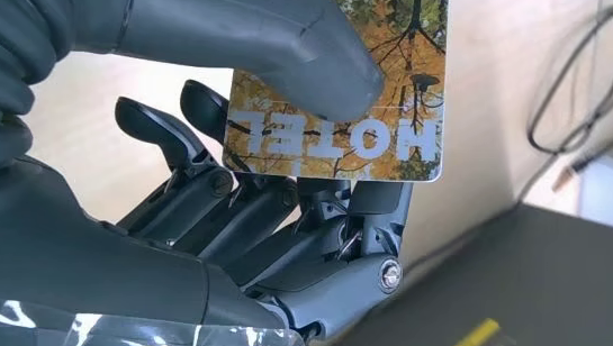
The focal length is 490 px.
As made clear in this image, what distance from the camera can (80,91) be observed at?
26.5 centimetres

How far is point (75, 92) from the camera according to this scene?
264mm

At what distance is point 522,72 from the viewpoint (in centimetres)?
43.5

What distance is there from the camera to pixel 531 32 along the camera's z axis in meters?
0.42

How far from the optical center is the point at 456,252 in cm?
48.3

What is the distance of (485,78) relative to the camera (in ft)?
1.35

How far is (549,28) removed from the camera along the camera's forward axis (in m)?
0.43
